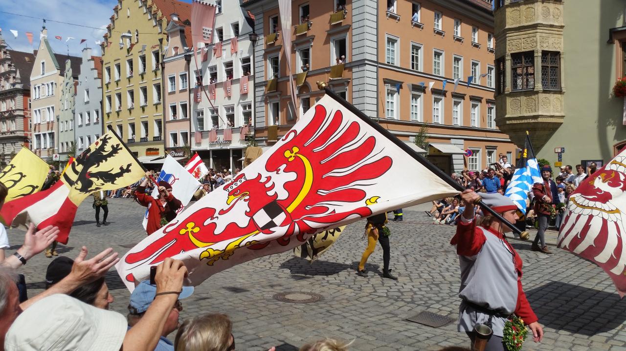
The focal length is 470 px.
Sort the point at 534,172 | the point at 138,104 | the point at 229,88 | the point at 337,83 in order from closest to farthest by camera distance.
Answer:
the point at 534,172 → the point at 337,83 → the point at 229,88 → the point at 138,104

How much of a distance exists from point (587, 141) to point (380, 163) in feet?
66.6

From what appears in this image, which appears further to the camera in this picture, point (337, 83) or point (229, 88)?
point (229, 88)

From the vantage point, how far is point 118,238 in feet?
44.8

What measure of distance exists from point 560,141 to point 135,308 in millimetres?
21945

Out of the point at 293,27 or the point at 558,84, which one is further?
the point at 293,27

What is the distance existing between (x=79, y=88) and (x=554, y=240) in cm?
5504

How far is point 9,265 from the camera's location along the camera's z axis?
7.49 feet

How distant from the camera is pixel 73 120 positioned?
5578cm

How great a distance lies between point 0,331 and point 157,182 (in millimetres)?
7494

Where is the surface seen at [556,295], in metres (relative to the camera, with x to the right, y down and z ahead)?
(3.69, 1.81, 7.15)

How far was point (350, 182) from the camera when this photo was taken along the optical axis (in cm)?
329

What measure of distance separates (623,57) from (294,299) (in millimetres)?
18678

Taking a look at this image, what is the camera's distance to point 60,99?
5944cm

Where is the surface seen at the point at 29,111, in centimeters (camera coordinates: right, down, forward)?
(-4216, -960, 7031)

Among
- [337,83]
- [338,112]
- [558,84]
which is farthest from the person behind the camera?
[337,83]

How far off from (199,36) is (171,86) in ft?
25.6

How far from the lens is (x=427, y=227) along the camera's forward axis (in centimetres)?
1488

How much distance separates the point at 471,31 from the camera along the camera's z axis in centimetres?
3428

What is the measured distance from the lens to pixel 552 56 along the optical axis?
2088 centimetres

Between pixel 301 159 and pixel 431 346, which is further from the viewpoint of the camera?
pixel 431 346

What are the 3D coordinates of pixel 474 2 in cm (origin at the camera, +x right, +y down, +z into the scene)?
(1170, -1257, 3422)

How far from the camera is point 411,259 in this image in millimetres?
9766
